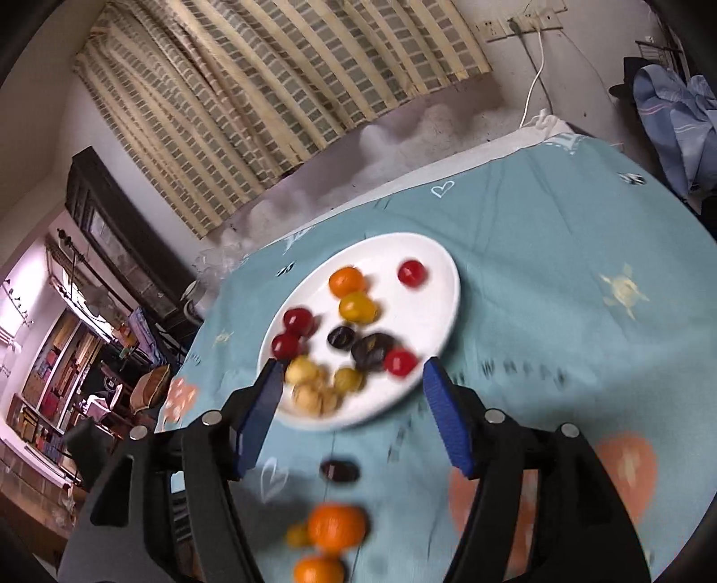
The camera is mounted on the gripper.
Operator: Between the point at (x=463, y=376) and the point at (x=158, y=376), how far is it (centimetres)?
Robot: 205.1
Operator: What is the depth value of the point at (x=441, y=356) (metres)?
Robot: 0.231
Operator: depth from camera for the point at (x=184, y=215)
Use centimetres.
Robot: 116.1
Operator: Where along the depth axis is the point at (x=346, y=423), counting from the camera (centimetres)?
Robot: 20.2
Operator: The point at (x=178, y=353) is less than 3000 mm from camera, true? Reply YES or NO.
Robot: YES
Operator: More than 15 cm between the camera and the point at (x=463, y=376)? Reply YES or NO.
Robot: YES
